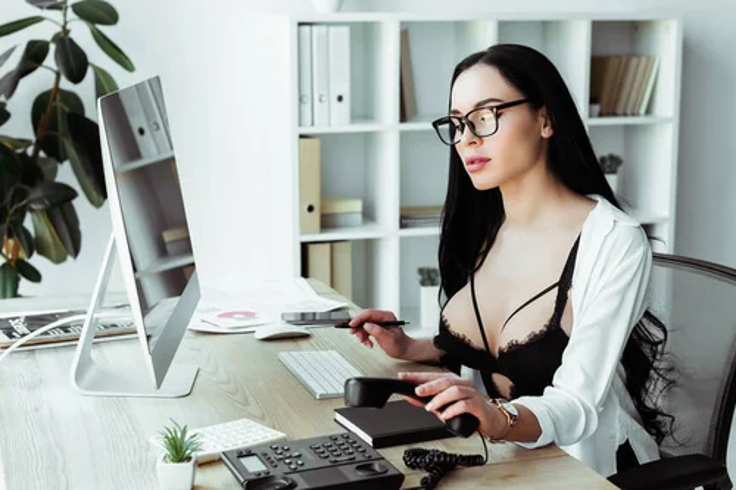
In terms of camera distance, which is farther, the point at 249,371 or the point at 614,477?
the point at 249,371

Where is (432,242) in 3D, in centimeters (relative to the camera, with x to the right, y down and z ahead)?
(25, -1, 426)

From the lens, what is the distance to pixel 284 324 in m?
2.36

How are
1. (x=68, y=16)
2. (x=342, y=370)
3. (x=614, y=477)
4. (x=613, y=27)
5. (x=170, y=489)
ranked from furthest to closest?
1. (x=613, y=27)
2. (x=68, y=16)
3. (x=342, y=370)
4. (x=614, y=477)
5. (x=170, y=489)

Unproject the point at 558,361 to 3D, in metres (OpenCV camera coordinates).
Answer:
(0.33, 0.20, 1.92)

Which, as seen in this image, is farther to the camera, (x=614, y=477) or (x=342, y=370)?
(x=342, y=370)

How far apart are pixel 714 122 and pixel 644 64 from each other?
1.82 ft

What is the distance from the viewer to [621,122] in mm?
4035

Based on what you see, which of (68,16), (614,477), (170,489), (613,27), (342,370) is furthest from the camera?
(613,27)

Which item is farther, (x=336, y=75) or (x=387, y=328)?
(x=336, y=75)

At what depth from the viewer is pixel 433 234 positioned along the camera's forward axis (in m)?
4.00

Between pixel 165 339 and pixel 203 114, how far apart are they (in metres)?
2.09

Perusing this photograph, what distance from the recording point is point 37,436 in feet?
5.55

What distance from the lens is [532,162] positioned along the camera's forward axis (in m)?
1.98

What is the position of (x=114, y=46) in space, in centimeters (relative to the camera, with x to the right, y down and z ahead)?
(-80, -62, 342)

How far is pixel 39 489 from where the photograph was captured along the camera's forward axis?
1472 mm

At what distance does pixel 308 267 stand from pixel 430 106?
2.69 ft

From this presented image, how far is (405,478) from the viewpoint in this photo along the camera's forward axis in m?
1.50

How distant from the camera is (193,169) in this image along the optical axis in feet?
12.8

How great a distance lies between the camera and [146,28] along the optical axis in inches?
148

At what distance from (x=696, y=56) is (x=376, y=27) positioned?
4.55 ft

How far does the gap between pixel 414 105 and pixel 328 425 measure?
7.82 ft

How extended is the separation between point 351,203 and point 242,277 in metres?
0.48
